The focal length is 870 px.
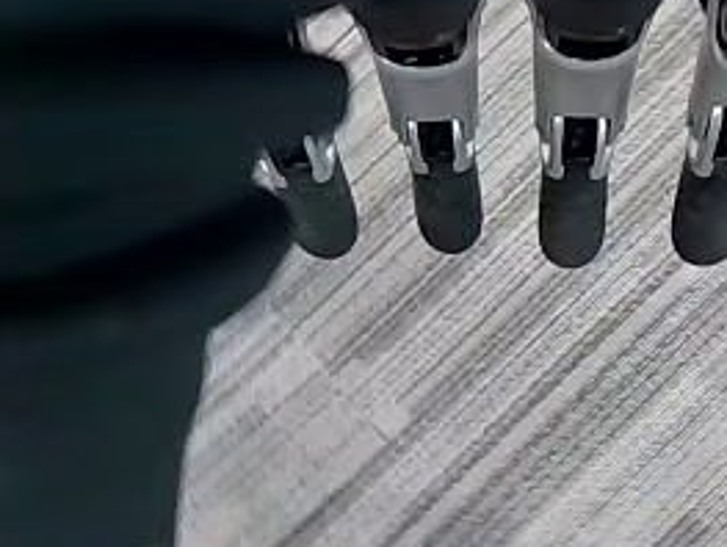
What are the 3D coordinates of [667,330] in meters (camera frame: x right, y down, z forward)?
(0.210, 0.036, 0.586)

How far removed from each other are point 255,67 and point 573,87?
0.107 meters

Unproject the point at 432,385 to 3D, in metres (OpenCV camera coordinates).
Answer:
(0.050, 0.080, 0.630)

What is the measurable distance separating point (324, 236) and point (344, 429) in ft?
1.539

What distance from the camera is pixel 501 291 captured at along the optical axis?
0.639m

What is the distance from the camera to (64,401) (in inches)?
2.40

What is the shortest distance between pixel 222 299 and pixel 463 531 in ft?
1.777

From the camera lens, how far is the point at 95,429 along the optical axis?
64 millimetres

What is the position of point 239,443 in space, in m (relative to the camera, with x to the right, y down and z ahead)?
(-0.092, 0.127, 0.665)

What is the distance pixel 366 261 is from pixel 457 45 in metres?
0.539

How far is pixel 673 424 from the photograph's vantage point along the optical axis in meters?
0.560

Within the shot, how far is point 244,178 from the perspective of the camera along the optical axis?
7.2 cm

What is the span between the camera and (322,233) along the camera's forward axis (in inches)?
7.28

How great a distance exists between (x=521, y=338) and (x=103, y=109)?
0.580 meters

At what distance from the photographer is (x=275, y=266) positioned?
8.1 centimetres

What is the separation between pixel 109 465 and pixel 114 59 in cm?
2.8

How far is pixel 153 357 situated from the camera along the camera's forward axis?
67 millimetres

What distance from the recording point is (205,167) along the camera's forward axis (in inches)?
2.63
